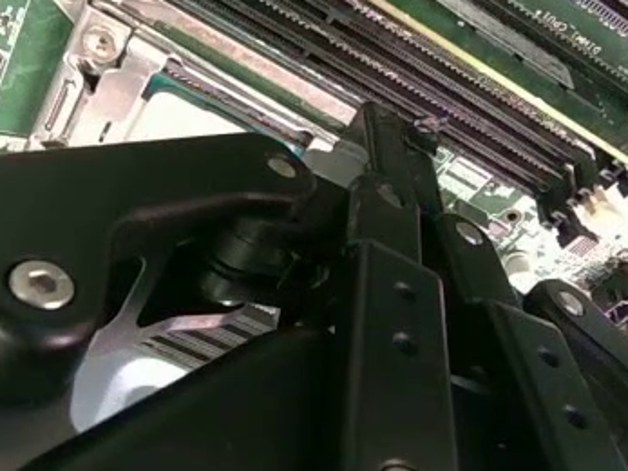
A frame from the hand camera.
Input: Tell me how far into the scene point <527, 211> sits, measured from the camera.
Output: Depth: 19.2 cm.
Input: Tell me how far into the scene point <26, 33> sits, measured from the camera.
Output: Depth: 17.1 cm.
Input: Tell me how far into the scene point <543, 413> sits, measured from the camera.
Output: Depth: 8.2 cm.
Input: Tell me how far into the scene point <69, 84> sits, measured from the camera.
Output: Depth: 17.2 cm.
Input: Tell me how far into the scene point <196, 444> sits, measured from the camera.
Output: Depth: 6.8 cm.
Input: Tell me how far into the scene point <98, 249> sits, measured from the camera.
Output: Depth: 7.9 cm.
